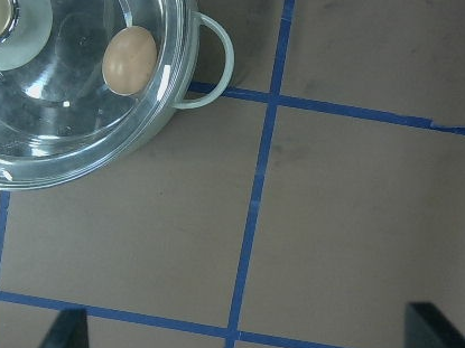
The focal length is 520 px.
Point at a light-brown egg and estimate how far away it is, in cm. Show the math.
Pixel: (131, 55)
Edges: (129, 27), (129, 94)
Apparent size = 94 - 27 = 67 px
True size: about 5.6 cm
Distance = focal length * true size / apparent size = 520 * 5.6 / 67 = 43.5 cm
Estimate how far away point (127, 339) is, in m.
0.519
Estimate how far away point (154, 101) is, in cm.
36.7
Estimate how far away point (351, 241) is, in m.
0.507
